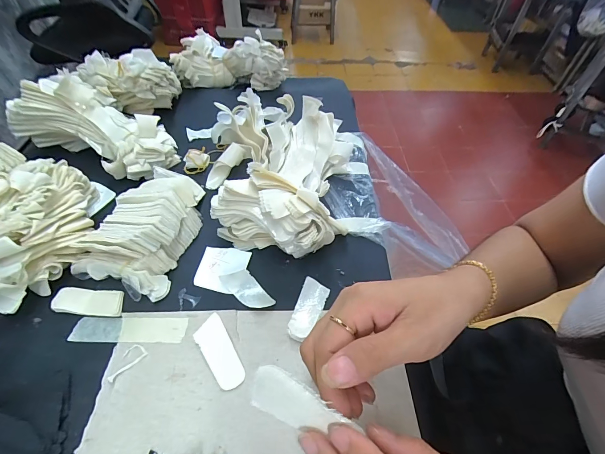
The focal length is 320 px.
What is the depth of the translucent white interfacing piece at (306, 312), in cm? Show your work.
Opposite edges: (319, 282), (296, 341)
Actual size ≈ 6.4 cm
Size in the image = sqrt((319 - 296)^2 + (341 - 282)^2) = 63 px
Depth = focal length * actual size / size in the image = 320 * 6.4 / 63 = 32.5 cm
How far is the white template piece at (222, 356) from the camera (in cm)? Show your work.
Opposite edges: (203, 322), (236, 387)
Actual size ≈ 6.7 cm
Size in the image = sqrt((236 - 203)^2 + (387 - 322)^2) = 73 px
Depth = focal length * actual size / size in the image = 320 * 6.7 / 73 = 29.4 cm
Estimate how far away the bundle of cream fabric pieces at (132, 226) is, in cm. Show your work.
Opposite edges: (190, 177), (131, 295)
Actual size ≈ 14.7 cm
Size in the image = sqrt((190 - 131)^2 + (295 - 177)^2) = 132 px
Depth = focal length * actual size / size in the image = 320 * 14.7 / 132 = 35.6 cm
